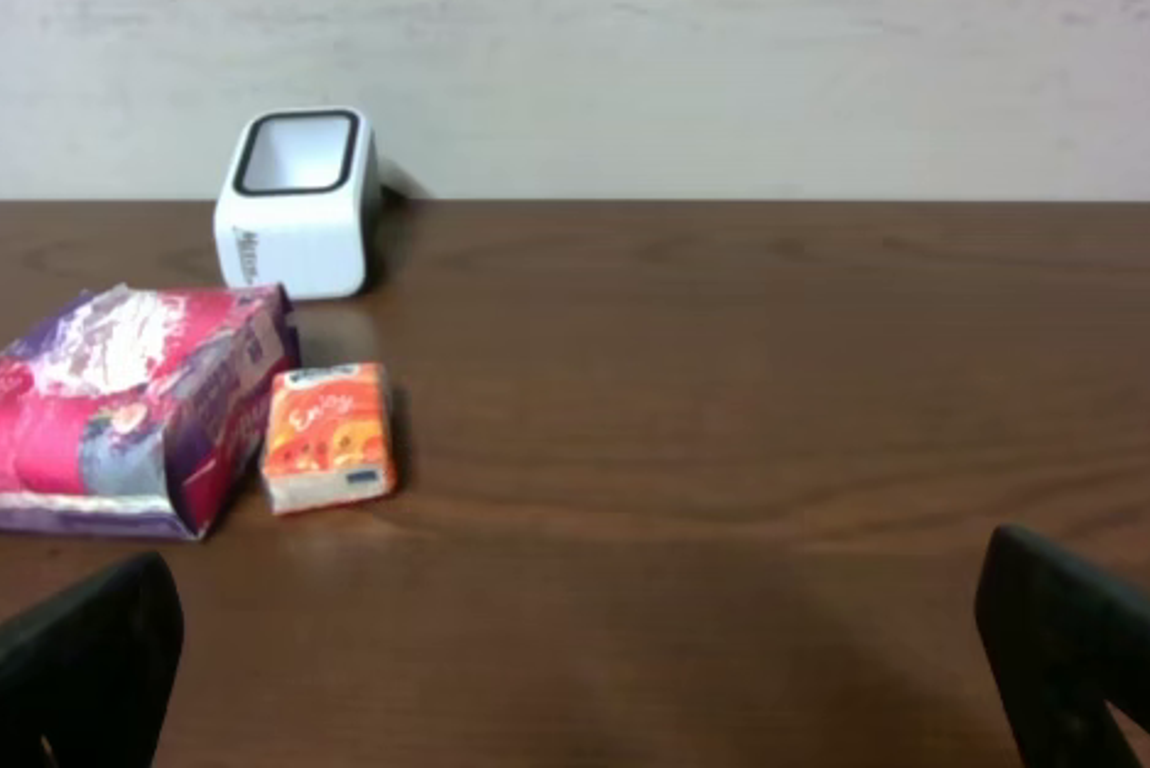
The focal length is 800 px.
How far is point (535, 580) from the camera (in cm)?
30.3
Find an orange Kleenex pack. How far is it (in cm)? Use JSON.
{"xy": [327, 464], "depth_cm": 32.2}
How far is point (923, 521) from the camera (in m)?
0.321
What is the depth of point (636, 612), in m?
0.289
